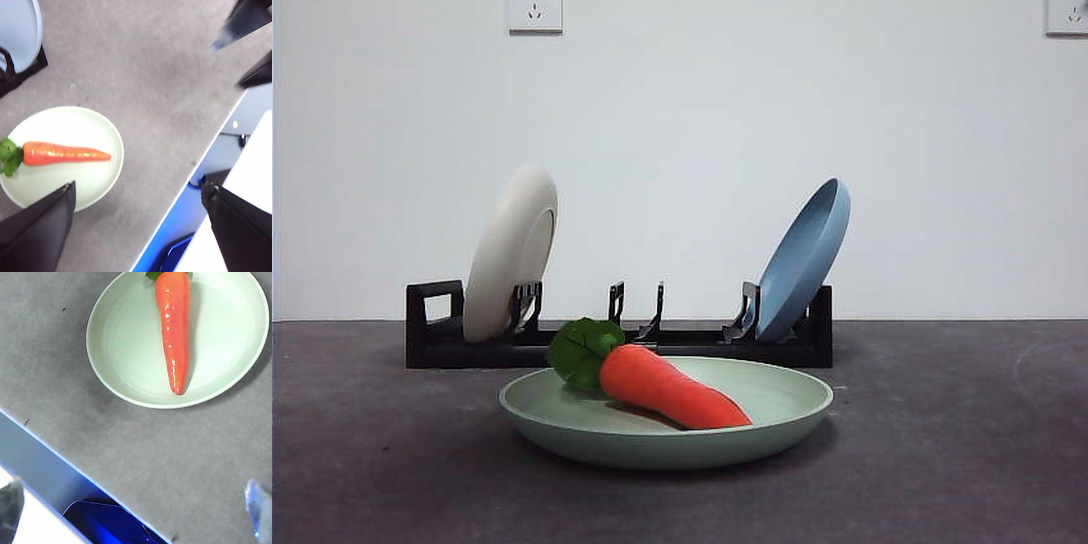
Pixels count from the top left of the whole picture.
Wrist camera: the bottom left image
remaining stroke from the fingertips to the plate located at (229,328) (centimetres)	27.6
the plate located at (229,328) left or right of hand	right
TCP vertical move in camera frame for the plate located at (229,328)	up
